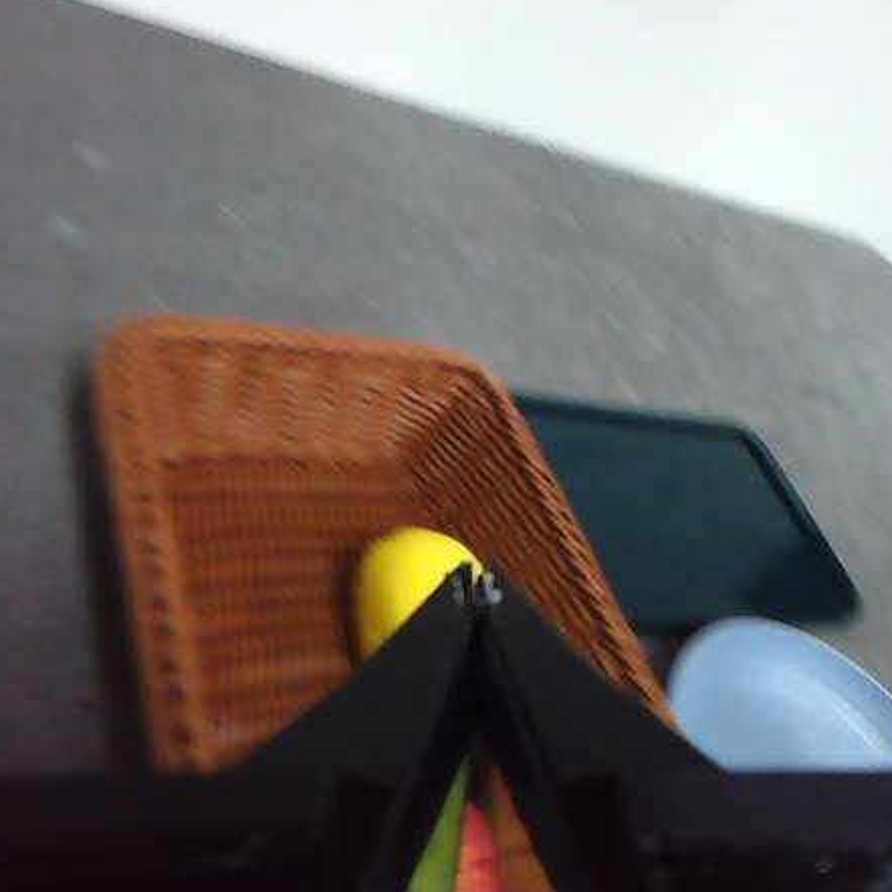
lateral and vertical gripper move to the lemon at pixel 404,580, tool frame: Left: 3 centimetres; down: 11 centimetres.
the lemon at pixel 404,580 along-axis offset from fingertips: 19 centimetres.
